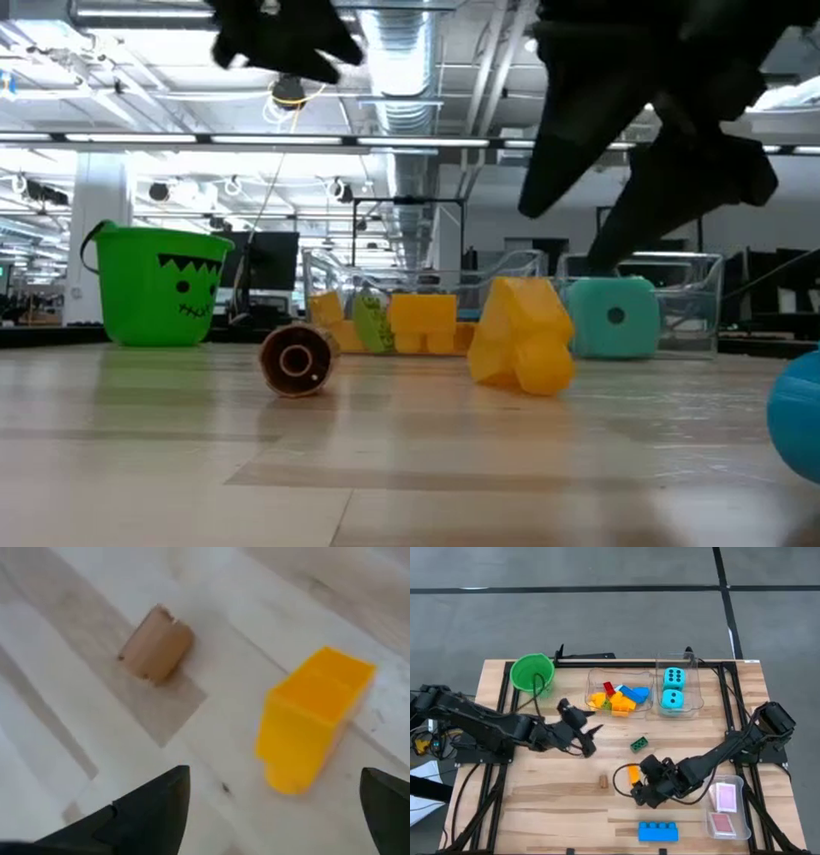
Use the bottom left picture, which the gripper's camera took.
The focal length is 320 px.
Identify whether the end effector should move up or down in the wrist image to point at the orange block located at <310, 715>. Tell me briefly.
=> Up, in its own frame.
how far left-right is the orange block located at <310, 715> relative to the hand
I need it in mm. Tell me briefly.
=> For the orange block located at <310, 715>: 17 millimeters right.
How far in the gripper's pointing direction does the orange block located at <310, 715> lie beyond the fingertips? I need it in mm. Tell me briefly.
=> Looks like 34 millimeters.
